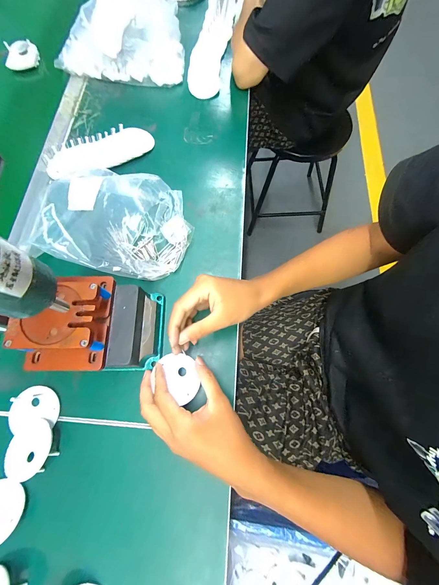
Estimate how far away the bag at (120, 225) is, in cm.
36.2
